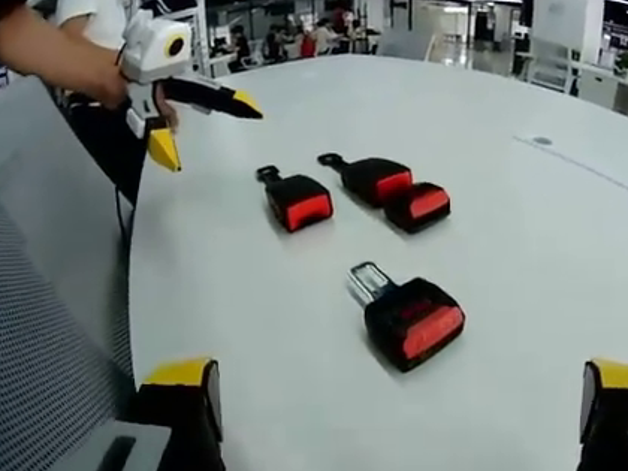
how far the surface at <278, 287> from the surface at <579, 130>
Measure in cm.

76.1 centimeters

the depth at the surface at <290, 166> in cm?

45.7 centimeters

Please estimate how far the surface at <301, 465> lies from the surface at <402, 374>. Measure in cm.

8.5 centimeters

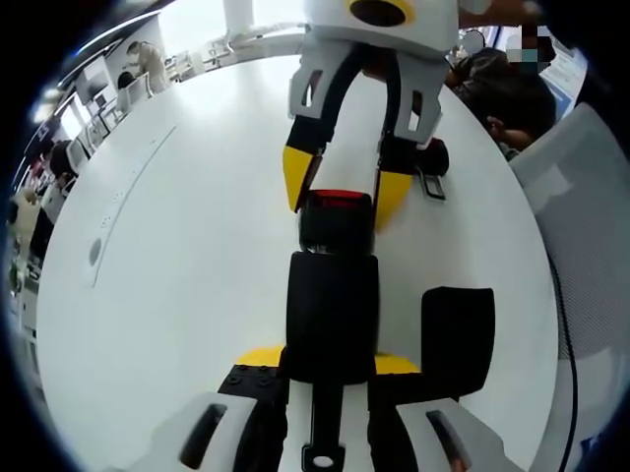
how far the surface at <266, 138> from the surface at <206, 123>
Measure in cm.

12.9 centimeters

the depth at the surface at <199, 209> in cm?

16.6 centimeters

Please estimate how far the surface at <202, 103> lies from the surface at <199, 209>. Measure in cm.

28.7 centimeters

